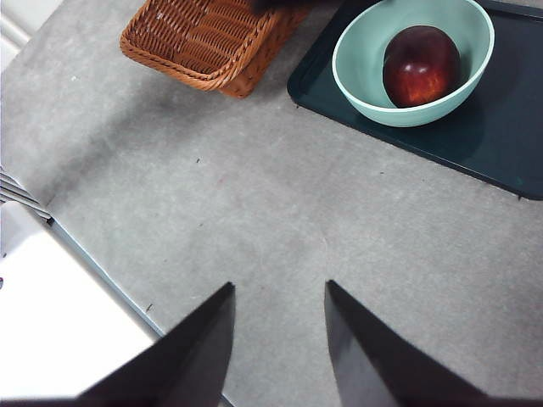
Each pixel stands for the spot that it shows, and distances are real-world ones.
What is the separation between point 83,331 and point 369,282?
0.939 ft

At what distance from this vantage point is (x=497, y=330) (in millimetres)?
258

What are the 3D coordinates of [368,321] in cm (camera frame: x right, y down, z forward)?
(2.2, 2.9, 9.3)

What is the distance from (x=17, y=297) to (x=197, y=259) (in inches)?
9.28

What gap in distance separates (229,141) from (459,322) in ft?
0.894

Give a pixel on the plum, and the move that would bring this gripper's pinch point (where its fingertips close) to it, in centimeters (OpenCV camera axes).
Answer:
(422, 64), offset (10.8, -13.4, 16.6)

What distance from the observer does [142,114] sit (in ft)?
1.570

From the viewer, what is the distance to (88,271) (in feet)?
1.366

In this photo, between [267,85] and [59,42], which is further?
[59,42]

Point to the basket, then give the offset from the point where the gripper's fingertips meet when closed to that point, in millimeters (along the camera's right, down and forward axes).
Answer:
(208, 37), offset (-87, -233, 352)

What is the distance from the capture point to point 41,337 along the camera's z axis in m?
0.400

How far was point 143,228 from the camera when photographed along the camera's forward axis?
15.96 inches

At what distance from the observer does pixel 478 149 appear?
0.306 metres

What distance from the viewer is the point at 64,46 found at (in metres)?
0.611

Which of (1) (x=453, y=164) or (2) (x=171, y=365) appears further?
(1) (x=453, y=164)

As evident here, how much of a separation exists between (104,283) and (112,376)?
14.38 inches

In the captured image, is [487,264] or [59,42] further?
[59,42]

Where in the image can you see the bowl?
(364, 81)

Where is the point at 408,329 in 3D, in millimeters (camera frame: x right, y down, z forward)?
(94, 92, 277)

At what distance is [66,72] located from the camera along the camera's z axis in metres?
0.578
